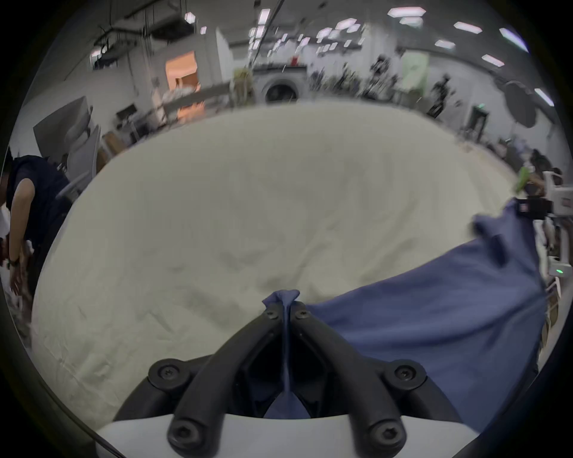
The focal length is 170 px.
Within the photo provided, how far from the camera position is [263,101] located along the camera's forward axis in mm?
1451

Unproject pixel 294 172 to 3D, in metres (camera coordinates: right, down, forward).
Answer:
(0.012, -0.090, 0.256)

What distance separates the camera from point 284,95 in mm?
1486

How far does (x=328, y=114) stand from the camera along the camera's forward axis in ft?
1.633

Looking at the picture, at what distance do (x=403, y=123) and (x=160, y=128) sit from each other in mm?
6541

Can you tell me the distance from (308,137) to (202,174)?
0.241 m

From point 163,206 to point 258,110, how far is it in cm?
57.5

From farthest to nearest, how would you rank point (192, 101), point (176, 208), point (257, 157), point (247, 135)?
point (192, 101), point (247, 135), point (257, 157), point (176, 208)

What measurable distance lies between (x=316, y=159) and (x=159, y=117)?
6.695 m

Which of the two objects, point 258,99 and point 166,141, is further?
point 258,99

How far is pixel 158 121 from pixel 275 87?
208.18 inches

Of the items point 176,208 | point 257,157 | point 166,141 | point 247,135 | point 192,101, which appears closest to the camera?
point 176,208

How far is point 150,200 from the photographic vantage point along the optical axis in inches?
9.56

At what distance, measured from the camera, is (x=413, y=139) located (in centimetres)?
37.5

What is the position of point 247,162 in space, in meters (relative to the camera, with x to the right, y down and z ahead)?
(-0.071, -0.120, 0.284)

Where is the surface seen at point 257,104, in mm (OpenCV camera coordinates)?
(-314, -1324, 1464)

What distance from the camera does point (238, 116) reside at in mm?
548

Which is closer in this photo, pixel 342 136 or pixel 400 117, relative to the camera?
pixel 342 136

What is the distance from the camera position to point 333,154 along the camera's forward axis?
0.959ft

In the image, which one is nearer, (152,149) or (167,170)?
(167,170)

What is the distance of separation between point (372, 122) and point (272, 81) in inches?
58.46

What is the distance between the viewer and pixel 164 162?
0.347 metres

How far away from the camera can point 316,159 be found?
0.917ft
